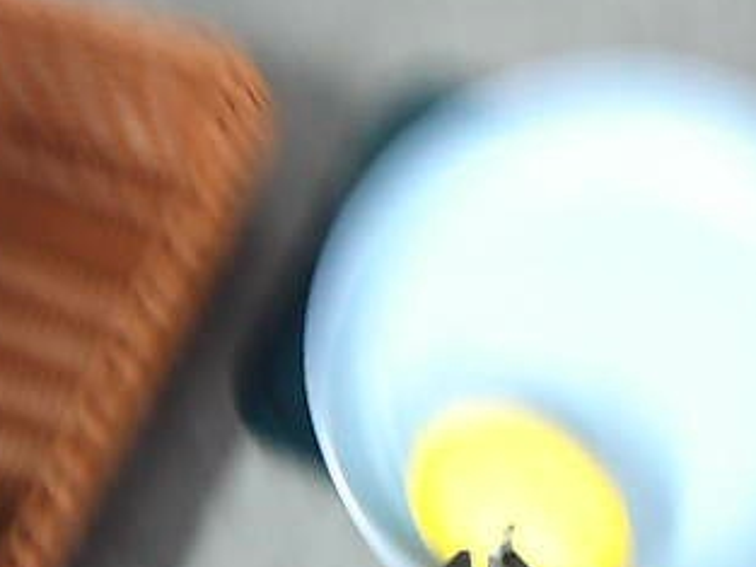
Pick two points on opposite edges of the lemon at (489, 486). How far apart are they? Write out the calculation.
Real span ≈ 7.3 cm
Opposite edges: (411, 455), (631, 543)
Span in pixels = sqrt((631 - 411)^2 + (543 - 455)^2) = 237 px
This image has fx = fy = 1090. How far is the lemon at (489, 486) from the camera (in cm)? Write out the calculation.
Distance = focal length * real span / span in pixels = 1090 * 7.3 / 237 = 33.6 cm
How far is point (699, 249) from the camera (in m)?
0.397
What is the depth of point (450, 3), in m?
0.471
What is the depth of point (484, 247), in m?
0.408
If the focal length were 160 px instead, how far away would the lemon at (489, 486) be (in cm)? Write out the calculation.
Distance = focal length * real span / span in pixels = 160 * 7.3 / 237 = 4.9 cm
